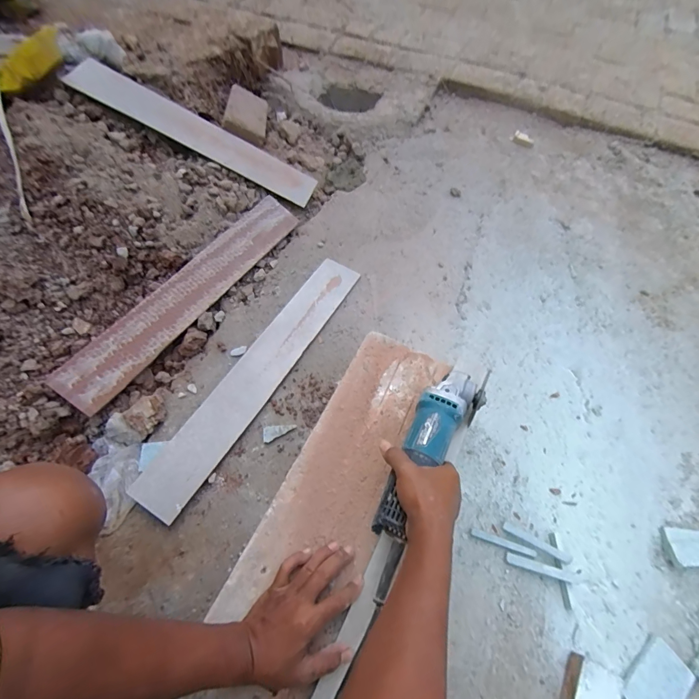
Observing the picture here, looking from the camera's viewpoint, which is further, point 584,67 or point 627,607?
point 584,67

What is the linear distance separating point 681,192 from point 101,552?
158.7 cm

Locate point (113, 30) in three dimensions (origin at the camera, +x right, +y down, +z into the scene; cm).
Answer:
(-77.1, -104.3, 120.3)

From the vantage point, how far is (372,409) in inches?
22.80

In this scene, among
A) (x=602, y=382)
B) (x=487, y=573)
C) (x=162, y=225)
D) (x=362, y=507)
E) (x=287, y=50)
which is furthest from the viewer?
(x=287, y=50)

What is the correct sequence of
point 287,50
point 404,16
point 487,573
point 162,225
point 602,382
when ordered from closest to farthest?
point 487,573 < point 602,382 < point 162,225 < point 287,50 < point 404,16

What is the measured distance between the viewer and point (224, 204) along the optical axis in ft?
2.776

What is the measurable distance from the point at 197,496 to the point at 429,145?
1.081 meters

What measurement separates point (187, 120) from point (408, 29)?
90.0cm

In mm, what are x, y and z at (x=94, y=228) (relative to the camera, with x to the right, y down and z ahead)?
(-513, -243, 739)

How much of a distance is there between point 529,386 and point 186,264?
743 millimetres

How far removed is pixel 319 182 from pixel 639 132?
99.2 centimetres

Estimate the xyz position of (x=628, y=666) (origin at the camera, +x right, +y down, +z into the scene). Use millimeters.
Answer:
(385, 437, 508)

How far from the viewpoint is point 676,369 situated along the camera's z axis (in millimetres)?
748

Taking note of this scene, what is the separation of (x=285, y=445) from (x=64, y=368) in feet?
1.368

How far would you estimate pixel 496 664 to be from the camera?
50.8 centimetres

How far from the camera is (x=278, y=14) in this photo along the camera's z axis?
4.529ft

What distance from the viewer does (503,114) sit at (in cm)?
116.7

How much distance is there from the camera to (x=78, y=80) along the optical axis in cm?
92.6

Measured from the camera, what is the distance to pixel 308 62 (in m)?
1.241

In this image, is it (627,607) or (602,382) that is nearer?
(627,607)

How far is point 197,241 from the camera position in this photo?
82.3 cm
